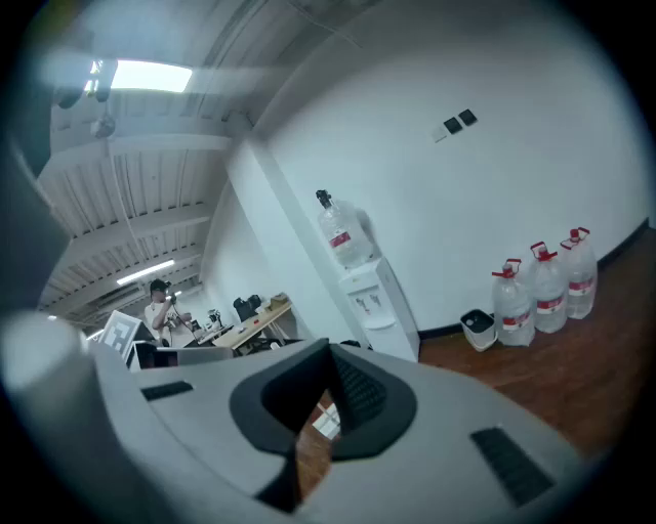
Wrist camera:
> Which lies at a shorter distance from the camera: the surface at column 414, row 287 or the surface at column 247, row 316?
The surface at column 414, row 287.
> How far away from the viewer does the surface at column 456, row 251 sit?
Around 0.84 m.
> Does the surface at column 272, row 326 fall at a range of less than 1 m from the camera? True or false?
False.
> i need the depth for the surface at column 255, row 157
Around 1.22 m.
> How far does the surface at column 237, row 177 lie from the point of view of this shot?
Around 1.45 m.
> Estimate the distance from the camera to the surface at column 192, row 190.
Around 1.96 m.
